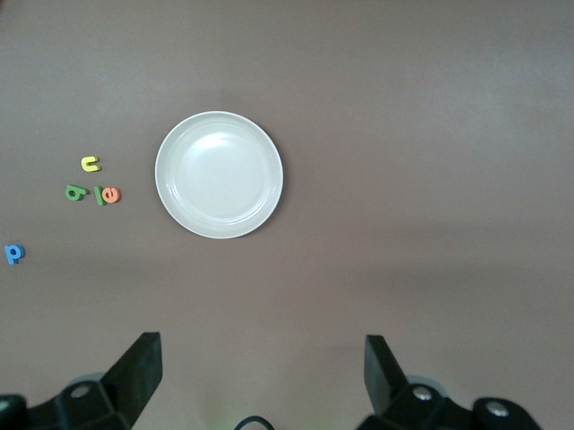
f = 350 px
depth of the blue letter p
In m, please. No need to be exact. 0.59 meters
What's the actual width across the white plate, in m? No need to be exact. 0.20 meters
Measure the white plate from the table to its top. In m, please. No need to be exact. 0.02 meters
